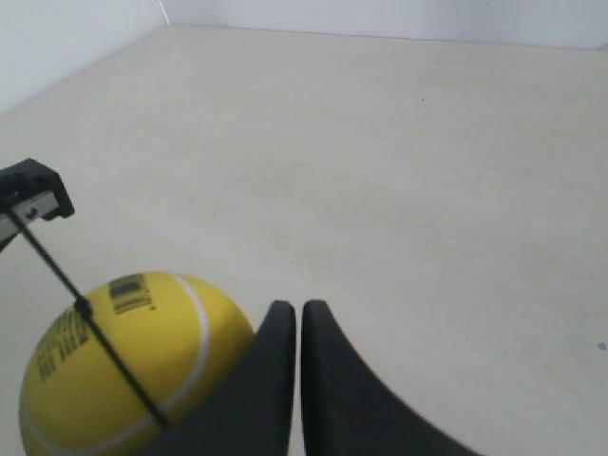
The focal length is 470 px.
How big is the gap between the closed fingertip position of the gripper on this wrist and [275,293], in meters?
0.221

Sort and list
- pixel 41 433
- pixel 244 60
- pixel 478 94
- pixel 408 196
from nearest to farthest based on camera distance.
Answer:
pixel 41 433 → pixel 408 196 → pixel 478 94 → pixel 244 60

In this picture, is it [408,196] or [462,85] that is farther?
[462,85]

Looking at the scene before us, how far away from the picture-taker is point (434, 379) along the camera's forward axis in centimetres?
26.2

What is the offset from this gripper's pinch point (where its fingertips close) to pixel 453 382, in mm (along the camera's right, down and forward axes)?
(83, 63, 138)

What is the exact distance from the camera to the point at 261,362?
85mm

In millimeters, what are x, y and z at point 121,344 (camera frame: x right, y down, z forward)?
(-37, 28, 96)

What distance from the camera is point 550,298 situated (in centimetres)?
28.4

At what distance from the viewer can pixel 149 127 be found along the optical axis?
61.0cm

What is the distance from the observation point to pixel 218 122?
1.889ft

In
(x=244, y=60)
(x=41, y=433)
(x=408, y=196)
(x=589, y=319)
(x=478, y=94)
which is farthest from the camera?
(x=244, y=60)

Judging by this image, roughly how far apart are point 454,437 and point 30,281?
36.9 centimetres

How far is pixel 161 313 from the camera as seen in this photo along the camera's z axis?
0.335 ft

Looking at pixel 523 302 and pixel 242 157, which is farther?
pixel 242 157

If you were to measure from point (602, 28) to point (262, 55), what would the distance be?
1.432ft

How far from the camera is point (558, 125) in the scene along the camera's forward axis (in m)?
0.409

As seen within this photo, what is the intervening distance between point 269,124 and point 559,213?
0.316 m

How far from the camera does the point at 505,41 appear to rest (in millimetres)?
540

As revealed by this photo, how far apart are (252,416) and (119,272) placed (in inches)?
14.35

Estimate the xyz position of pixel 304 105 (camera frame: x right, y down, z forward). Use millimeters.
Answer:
(2, -122, 553)

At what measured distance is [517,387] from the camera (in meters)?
0.249

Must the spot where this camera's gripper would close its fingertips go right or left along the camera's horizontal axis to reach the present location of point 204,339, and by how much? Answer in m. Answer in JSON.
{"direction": "left", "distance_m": 0.020}

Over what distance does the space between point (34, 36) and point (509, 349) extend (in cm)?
86.1

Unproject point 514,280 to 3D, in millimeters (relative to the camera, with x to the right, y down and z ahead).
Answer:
(134, 45, 300)

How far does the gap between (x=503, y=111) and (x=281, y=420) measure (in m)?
0.441

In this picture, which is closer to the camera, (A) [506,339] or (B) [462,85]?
(A) [506,339]

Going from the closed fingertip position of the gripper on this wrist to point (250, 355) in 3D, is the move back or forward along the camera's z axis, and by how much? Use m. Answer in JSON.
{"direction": "back", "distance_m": 0.033}
